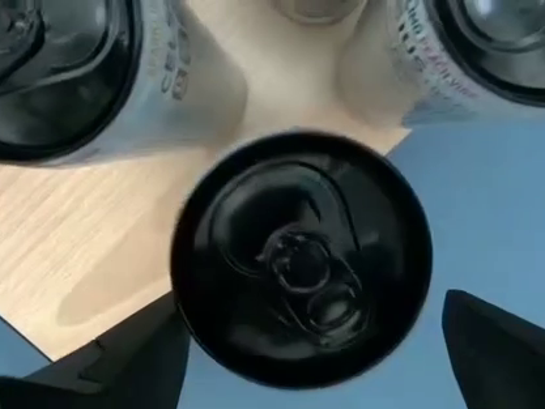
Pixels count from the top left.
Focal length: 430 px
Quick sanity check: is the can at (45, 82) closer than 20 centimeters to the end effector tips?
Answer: Yes
